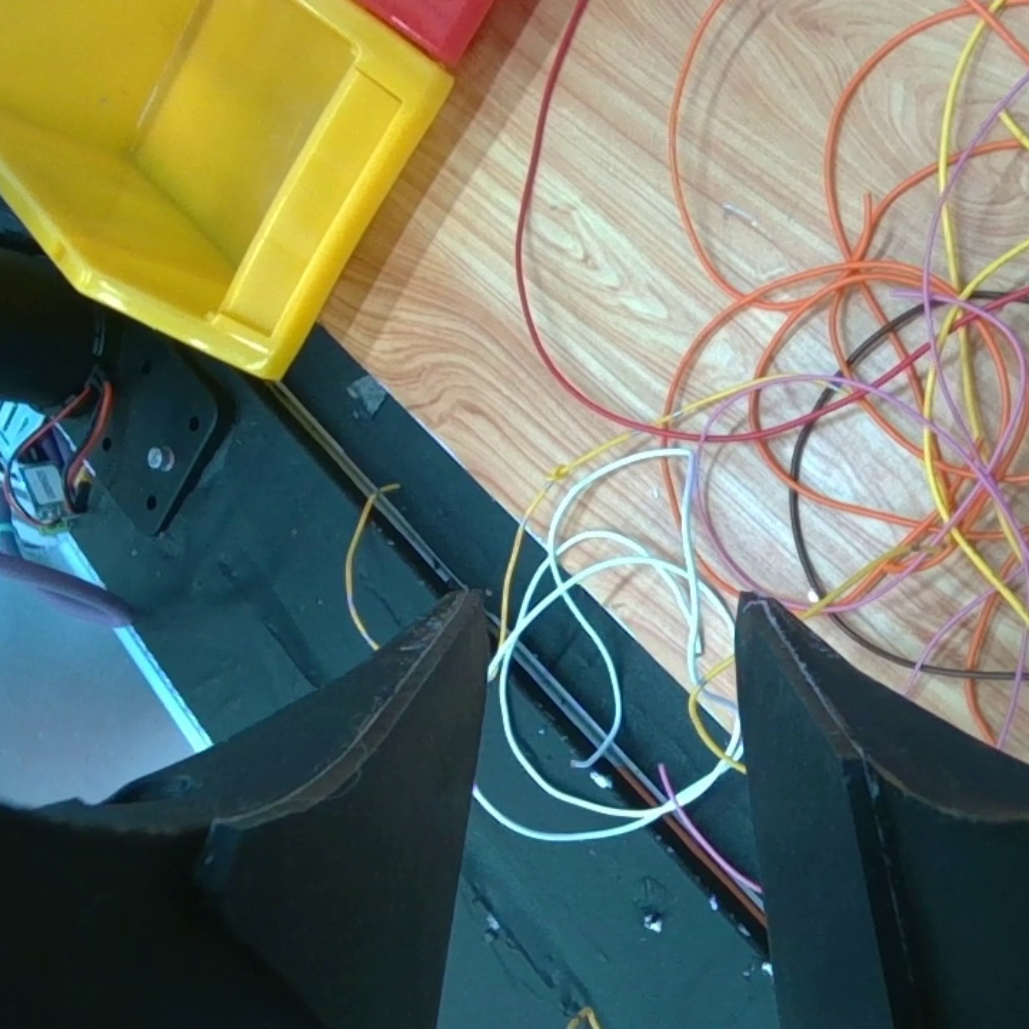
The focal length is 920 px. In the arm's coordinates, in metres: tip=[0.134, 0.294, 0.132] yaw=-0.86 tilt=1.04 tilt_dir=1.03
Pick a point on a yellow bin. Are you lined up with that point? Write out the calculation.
Yellow bin: at (193, 130)
Going straight down, the gripper lands at: (814, 602)
Gap right in the picture ≈ -0.256 m
Gap up in the picture ≈ 0.196 m
Picture right, in the arm's axes = (cos(yaw), sin(yaw)) = (cos(-0.86), sin(-0.86)) = (0.652, -0.758)
Picture up, in the arm's axes = (-sin(yaw), cos(yaw)) = (0.758, 0.652)
Move = gap right × picture right + gap up × picture up = -0.256 × (0.652, -0.758) + 0.196 × (0.758, 0.652) = (-0.018, 0.322) m
Target = tip + move = (0.134, 0.294) + (-0.018, 0.322) = (0.116, 0.616) m
Distance to move = √((-0.018)² + 0.322²) = 0.323 m
Lined up (within 0.02 m)? 0.323 ≥ 0.02, so no
